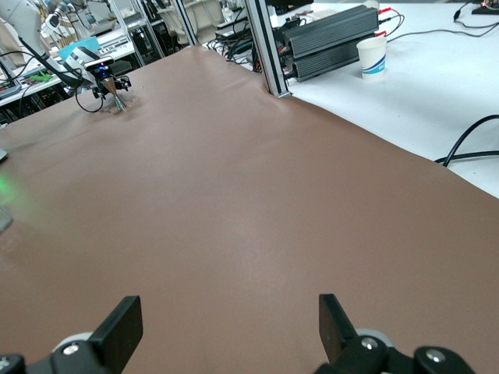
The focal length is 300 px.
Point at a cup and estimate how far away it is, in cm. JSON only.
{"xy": [371, 48], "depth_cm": 70.6}
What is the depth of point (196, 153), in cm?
70.6
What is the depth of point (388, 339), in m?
0.29
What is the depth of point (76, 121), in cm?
126.6
